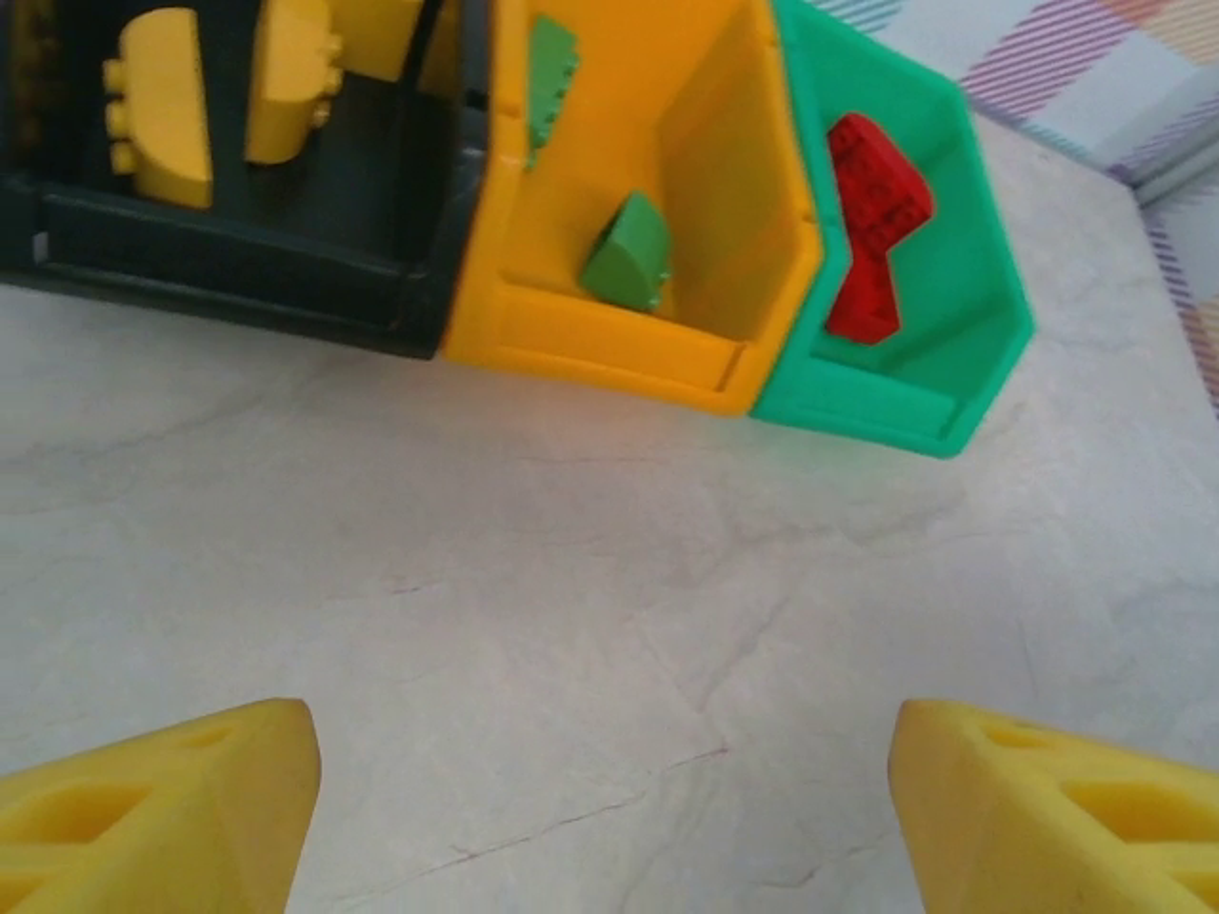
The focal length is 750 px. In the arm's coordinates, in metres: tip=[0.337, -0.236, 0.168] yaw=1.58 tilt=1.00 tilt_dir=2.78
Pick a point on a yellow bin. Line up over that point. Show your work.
Yellow bin: pixel (675, 115)
Spot straight below the gripper: (350, 785)
Error right in the picture ≈ 0.104 m
Error up in the picture ≈ 0.287 m
Picture right, in the arm's axes = (cos(yaw), sin(yaw)) = (cos(1.58), sin(1.58)) = (-0.009, 1.000)
Picture up, in the arm's axes = (-sin(yaw), cos(yaw)) = (-1.000, -0.009)
Move = error right × picture right + error up × picture up = 0.104 × (-0.009, 1.000) + 0.287 × (-1.000, -0.009) = (-0.288, 0.101) m
Goal = tip + move = (0.337, -0.236) + (-0.288, 0.101) = (0.049, -0.135) m
Distance to move = √((-0.288)² + 0.101²) = 0.305 m
Lined up before moving (within 0.02 m)? 0.305 ≥ 0.02, so no
